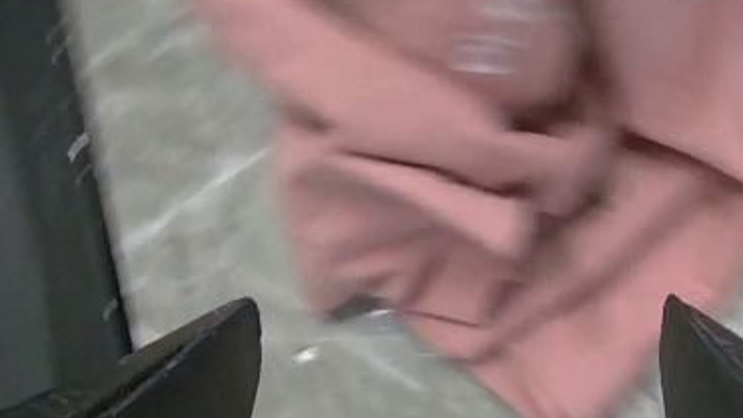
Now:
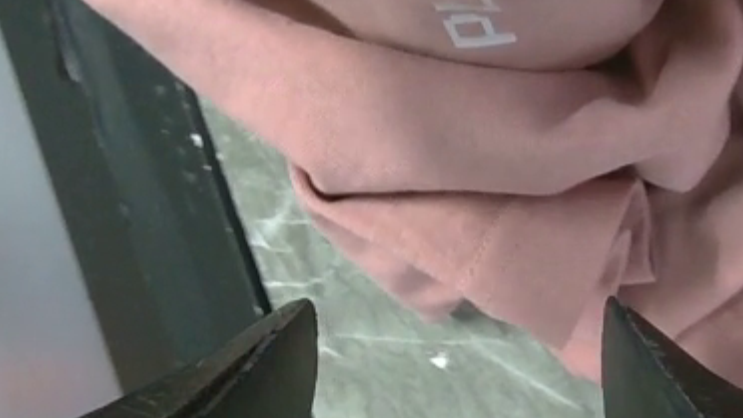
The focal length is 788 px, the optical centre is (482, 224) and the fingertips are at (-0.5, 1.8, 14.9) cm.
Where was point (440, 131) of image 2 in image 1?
[442, 119]
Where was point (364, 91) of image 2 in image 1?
[389, 81]
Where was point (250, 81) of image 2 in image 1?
[312, 59]
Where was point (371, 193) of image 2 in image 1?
[374, 155]
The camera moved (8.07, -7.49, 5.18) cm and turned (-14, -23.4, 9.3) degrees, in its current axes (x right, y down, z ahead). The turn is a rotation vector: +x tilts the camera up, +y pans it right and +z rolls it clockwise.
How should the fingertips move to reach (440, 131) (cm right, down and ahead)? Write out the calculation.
In image 1: (442, 119)
Lens distortion: small
Corrected for the turn = (442, 119) rotated by (14, 23.4, -9.3) degrees = (749, -123)
Parallax in x = 749 - 440 = 309 px
Pixels from centre = 749 - 482 = 267 px
Depth = (focal length * move right - pixels from centre * move ahead) / parallax = (788 * 8.07 - 267 * 5.18) / 309 = (6359.16 - 1383.06) / 309 = 4976.1 / 309 = 16.1 cm
Right of the camera = (x - centre x) * depth / focal length = (440 - 482) * 16.1 / 788 = -0.9 cm
Down from the camera = (y - centre y) * depth / focal length = (131 - 224) * 16.1 / 788 = -1.9 cm
From the fingertips = (right, down, depth) - fingertips = (-0.9, -1.9, 16.1) - (-0.5, 1.8, 14.9) = (-0.4, -3.7, 1.2) cm
Between the fingers? no
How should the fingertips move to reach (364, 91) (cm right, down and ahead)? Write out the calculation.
In image 1: (389, 81)
Lens distortion: small
Corrected for the turn = (389, 81) rotated by (14, 23.4, -9.3) degrees = (681, -150)
Parallax in x = 681 - 364 = 317 px
Pixels from centre = 681 - 482 = 199 px
Depth = (focal length * move right - pixels from centre * move ahead) / parallax = (788 * 8.07 - 199 * 5.18) / 317 = (6359.16 - 1030.82) / 317 = 5328.34 / 317 = 16.8 cm
Right of the camera = (x - centre x) * depth / focal length = (364 - 482) * 16.8 / 788 = -2.5 cm
Down from the camera = (y - centre y) * depth / focal length = (91 - 224) * 16.8 / 788 = -2.8 cm
From the fingertips = (right, down, depth) - fingertips = (-2.5, -2.8, 16.8) - (-0.5, 1.8, 14.9) = (-2.0, -4.6, 1.9) cm
Between the fingers? no
